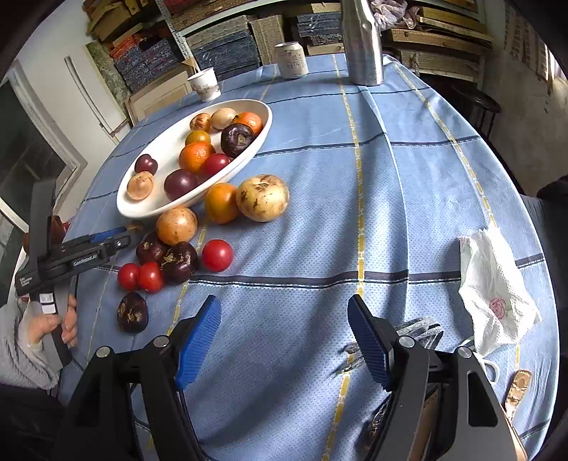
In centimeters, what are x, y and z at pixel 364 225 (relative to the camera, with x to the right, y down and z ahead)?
(6.2, -1.3, 16.5)

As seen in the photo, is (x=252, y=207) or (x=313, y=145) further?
(x=313, y=145)

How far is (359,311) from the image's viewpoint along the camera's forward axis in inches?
3.72

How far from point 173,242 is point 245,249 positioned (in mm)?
73

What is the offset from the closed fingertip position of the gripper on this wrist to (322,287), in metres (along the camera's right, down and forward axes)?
(0.026, -0.003, 0.027)

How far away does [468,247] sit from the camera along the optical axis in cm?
12.4

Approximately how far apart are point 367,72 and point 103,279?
550 mm

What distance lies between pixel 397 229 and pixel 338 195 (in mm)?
65

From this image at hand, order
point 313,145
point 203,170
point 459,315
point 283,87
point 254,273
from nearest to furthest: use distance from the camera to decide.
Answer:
1. point 459,315
2. point 254,273
3. point 203,170
4. point 313,145
5. point 283,87

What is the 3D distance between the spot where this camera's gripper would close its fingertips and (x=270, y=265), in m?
0.052

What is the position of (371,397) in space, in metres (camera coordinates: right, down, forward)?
(0.054, 0.098, 0.104)

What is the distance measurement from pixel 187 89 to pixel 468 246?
4.950ft

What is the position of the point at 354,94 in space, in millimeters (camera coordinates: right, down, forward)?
(116, -250, 297)

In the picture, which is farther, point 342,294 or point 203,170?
point 203,170

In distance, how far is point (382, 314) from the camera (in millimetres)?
134

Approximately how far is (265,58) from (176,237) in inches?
53.10

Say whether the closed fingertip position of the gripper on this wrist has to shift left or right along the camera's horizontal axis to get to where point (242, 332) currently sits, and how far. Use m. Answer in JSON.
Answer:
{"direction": "left", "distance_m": 0.034}

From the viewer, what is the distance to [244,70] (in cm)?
103.7

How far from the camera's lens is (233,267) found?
0.185 metres

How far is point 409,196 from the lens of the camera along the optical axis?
17.7cm

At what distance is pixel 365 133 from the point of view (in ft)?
0.759

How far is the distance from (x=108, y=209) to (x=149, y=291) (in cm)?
27.7

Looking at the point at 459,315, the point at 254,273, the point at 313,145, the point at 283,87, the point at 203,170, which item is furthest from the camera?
the point at 283,87

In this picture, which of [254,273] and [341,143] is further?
[341,143]

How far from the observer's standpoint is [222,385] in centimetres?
13.4

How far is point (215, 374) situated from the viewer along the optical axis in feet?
0.458

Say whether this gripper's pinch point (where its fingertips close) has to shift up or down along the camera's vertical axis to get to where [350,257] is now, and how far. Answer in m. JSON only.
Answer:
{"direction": "up", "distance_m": 0.024}
